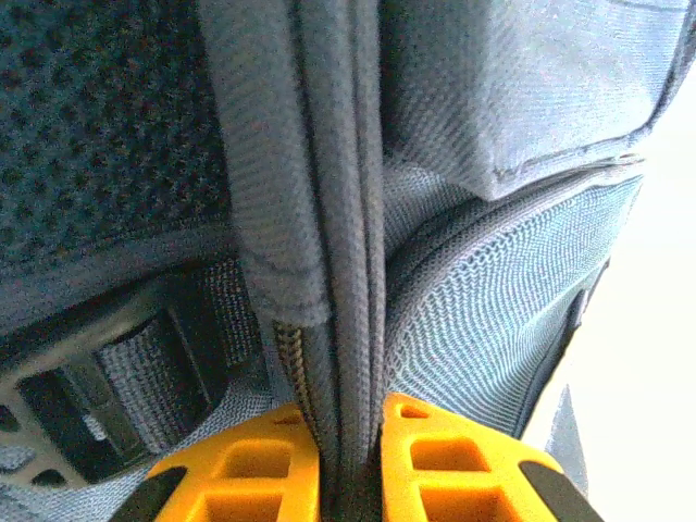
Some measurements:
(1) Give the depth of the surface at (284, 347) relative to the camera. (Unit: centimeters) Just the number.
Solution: 7
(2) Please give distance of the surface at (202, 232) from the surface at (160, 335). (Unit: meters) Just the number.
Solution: 0.02
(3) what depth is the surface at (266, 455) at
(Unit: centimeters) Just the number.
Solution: 7
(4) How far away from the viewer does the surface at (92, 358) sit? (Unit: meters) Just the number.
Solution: 0.07
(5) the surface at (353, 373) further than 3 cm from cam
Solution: Yes
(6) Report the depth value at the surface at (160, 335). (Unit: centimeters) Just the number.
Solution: 8
